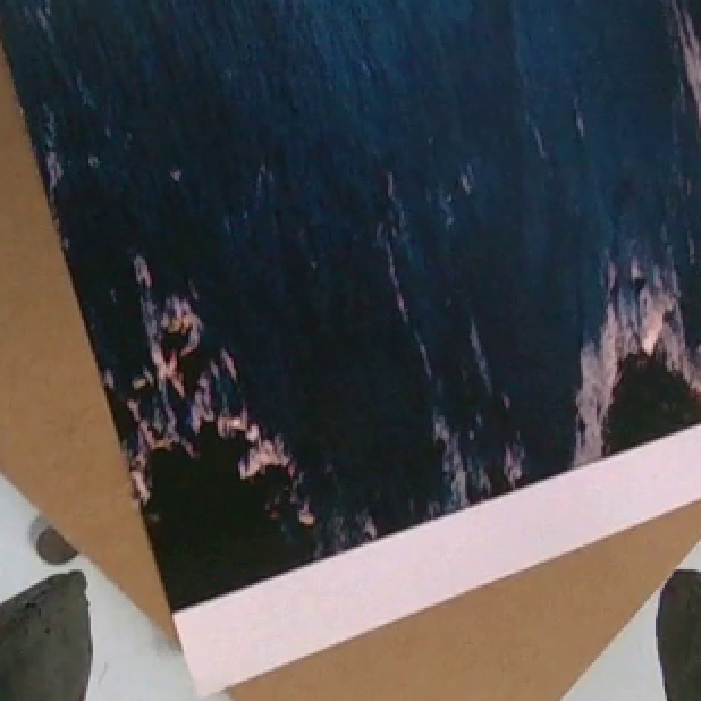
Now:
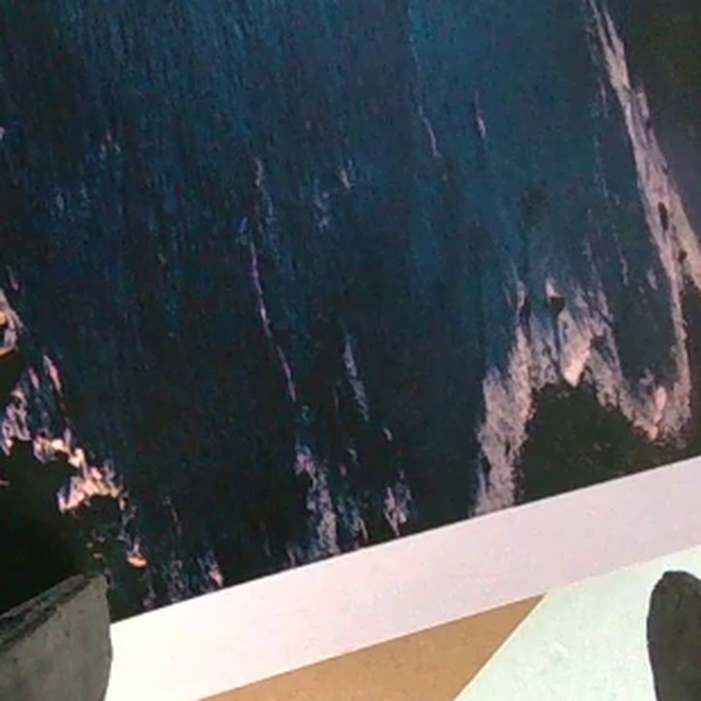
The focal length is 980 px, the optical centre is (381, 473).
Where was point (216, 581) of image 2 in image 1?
[371, 534]
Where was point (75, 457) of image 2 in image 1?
[251, 433]
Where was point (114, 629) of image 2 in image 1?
[294, 574]
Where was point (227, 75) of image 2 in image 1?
[357, 107]
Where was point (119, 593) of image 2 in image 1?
[292, 547]
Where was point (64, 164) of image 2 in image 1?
[230, 195]
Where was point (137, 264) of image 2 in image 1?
[293, 269]
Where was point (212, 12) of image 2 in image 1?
[340, 56]
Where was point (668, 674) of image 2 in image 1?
on the gripper
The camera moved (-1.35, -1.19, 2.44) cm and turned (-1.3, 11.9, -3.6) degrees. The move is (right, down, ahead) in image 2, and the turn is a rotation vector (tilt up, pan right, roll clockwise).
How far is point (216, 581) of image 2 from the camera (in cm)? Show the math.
Match in image 1: (371, 534)
Lens distortion: small
Without the rotation = (371, 534) rotated by (1.3, -11.9, 3.6) degrees = (161, 506)
Disparity in y = 506 - 581 = -75 px
Pixels from centre = 506 - 473 = 33 px
Depth = (focal length * move down - pixels from centre * move ahead) / disparity = (980 * (-1.19) - 33 * 2.44) / (-75) = (-1166.2 - 80.52) / (-75) = -1246.72 / (-75) = 16.6 cm
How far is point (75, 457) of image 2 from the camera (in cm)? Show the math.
Match in image 1: (251, 433)
Lens distortion: small
Without the rotation = (251, 433) rotated by (1.3, -11.9, 3.6) degrees = (38, 393)
Disparity in y = 393 - 457 = -64 px
Pixels from centre = 393 - 473 = -80 px
Depth = (focal length * move down - pixels from centre * move ahead) / disparity = (980 * (-1.19) - (-80) * 2.44) / (-64) = (-1166.2 - (-195.2)) / (-64) = -971 / (-64) = 15.2 cm
